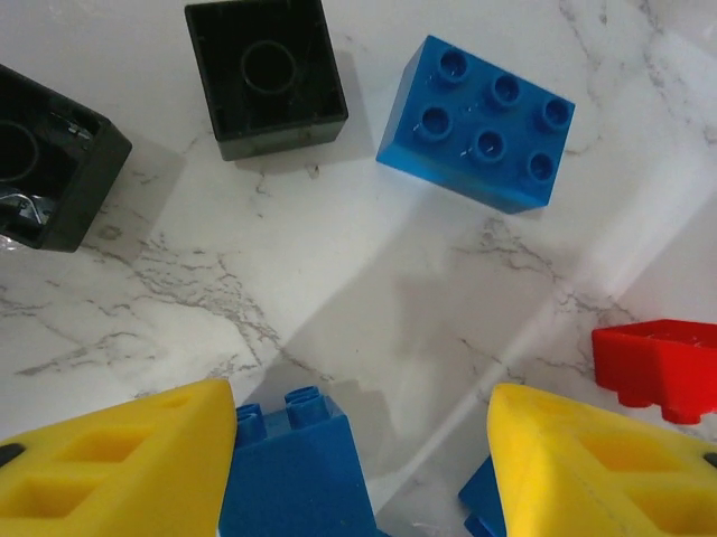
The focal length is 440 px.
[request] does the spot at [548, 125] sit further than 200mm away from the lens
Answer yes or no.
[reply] no
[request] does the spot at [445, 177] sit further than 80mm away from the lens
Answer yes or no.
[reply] yes
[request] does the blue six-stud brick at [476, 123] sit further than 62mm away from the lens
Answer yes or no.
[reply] yes
